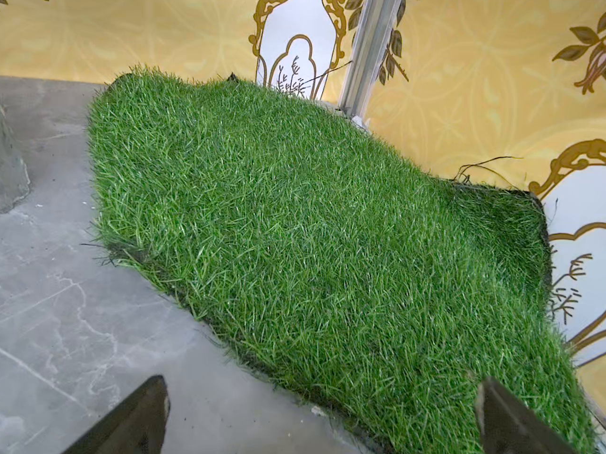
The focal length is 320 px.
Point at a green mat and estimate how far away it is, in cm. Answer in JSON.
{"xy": [320, 245], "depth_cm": 26.5}
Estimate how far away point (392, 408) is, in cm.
19.1
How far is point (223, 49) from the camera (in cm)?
48.1
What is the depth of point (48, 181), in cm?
26.5
